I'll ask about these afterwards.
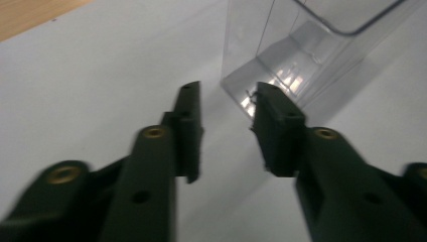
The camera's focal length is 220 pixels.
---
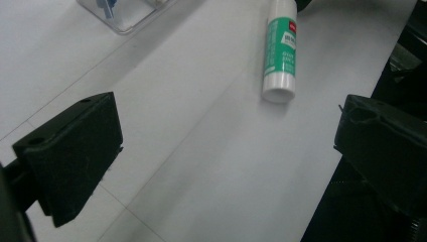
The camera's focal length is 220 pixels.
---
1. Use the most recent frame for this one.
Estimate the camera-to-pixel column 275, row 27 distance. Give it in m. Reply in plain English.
Maybe 0.186 m.
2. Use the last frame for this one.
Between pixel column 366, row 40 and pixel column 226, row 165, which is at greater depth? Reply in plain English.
Farther: pixel column 366, row 40
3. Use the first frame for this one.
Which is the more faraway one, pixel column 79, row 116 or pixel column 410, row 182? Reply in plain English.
I think pixel column 79, row 116.
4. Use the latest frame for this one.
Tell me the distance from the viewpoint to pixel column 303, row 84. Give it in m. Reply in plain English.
0.197 m or so.
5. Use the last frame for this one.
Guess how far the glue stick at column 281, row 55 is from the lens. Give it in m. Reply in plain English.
Around 0.173 m.
